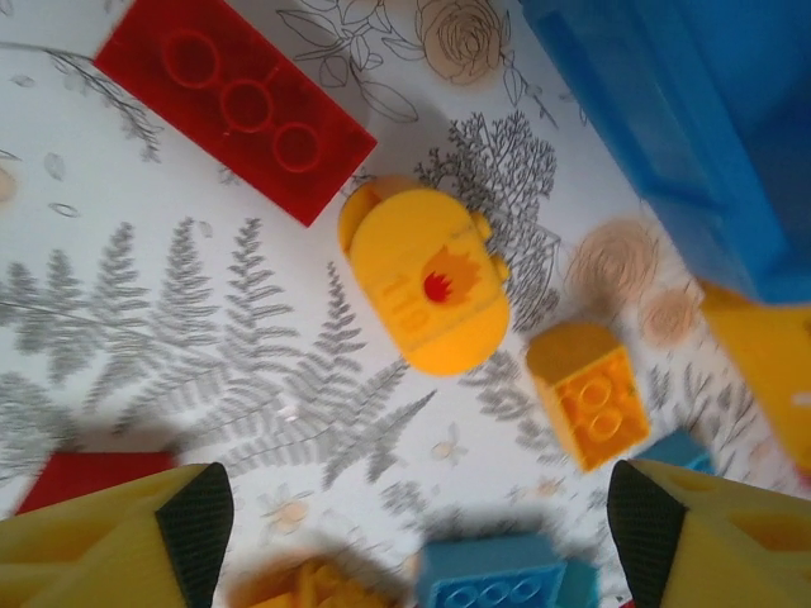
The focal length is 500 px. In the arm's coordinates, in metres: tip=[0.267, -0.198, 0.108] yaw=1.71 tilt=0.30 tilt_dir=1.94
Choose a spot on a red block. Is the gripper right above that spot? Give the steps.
Red block: at (190, 57)
Spot straight below the gripper: (341, 308)
Gap right in the picture ≈ -0.035 m
Gap up in the picture ≈ 0.080 m
Picture right, in the arm's axes = (cos(yaw), sin(yaw)) = (cos(1.71), sin(1.71)) = (-0.139, 0.990)
Picture up, in the arm's axes = (-sin(yaw), cos(yaw)) = (-0.990, -0.139)
Move = gap right × picture right + gap up × picture up = -0.035 × (-0.139, 0.990) + 0.080 × (-0.990, -0.139) = (-0.074, -0.046) m
New position = tip + move = (0.267, -0.198) + (-0.074, -0.046) = (0.193, -0.244) m
Distance to move = √((-0.074)² + (-0.046)²) = 0.087 m
Lined up (within 0.02 m)? 0.087 ≥ 0.02, so no
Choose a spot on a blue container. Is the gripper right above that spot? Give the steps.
Blue container: at (693, 88)
Spot straight below the gripper: (341, 308)
Gap right in the picture ≈ 0.081 m
Gap up in the picture ≈ 0.071 m
Picture right, in the arm's axes = (cos(yaw), sin(yaw)) = (cos(1.71), sin(1.71)) = (-0.139, 0.990)
Picture up, in the arm's axes = (-sin(yaw), cos(yaw)) = (-0.990, -0.139)
Move = gap right × picture right + gap up × picture up = 0.081 × (-0.139, 0.990) + 0.071 × (-0.990, -0.139) = (-0.082, 0.070) m
New position = tip + move = (0.267, -0.198) + (-0.082, 0.070) = (0.185, -0.128) m
Distance to move = √((-0.082)² + 0.070²) = 0.108 m
Lined up (within 0.02 m)? 0.108 ≥ 0.02, so no
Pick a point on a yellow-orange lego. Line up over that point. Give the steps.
Yellow-orange lego: at (578, 364)
Spot straight below the gripper: (341, 308)
Gap right in the picture ≈ 0.079 m
Gap up in the picture ≈ -0.020 m
Picture right, in the arm's axes = (cos(yaw), sin(yaw)) = (cos(1.71), sin(1.71)) = (-0.139, 0.990)
Picture up, in the arm's axes = (-sin(yaw), cos(yaw)) = (-0.990, -0.139)
Move = gap right × picture right + gap up × picture up = 0.079 × (-0.139, 0.990) + (-0.020) × (-0.990, -0.139) = (0.009, 0.081) m
New position = tip + move = (0.267, -0.198) + (0.009, 0.081) = (0.276, -0.117) m
Distance to move = √(0.009² + 0.081²) = 0.081 m
Already lined up (within 0.02 m)? 0.081 ≥ 0.02, so no
